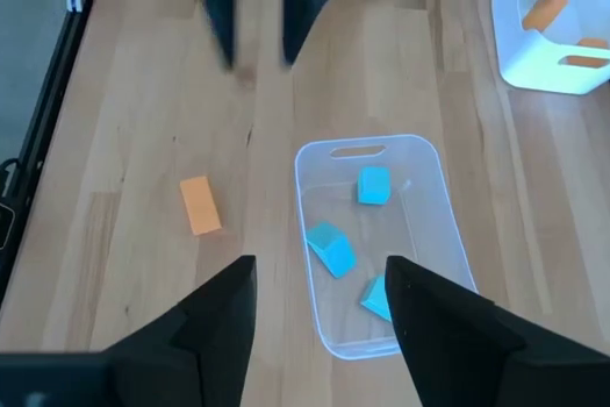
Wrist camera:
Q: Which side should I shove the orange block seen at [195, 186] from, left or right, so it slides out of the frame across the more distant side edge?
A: Left.
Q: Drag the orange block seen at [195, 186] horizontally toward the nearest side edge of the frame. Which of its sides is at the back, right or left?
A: Right.
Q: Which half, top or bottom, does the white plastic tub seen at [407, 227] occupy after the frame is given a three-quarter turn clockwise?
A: Top.
